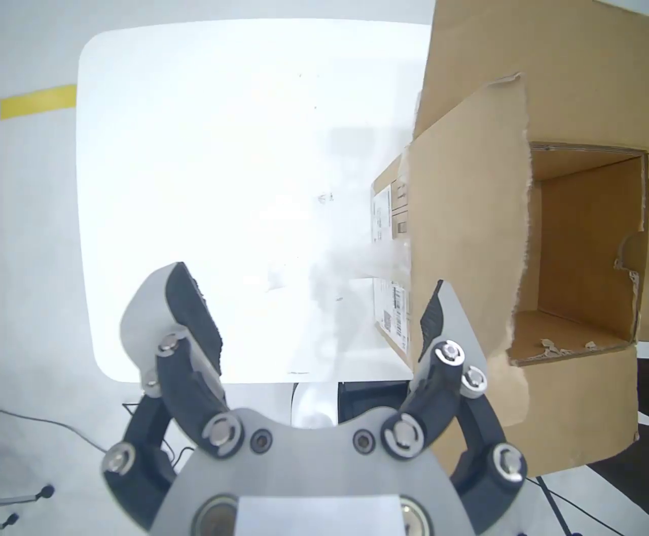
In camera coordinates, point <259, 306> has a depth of 16.0 inches.
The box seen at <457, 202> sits 6.3 inches from the camera.
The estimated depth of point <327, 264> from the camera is 15.8 inches.
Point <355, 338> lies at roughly 16.4 inches from the camera.
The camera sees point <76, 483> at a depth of 42.4 inches.
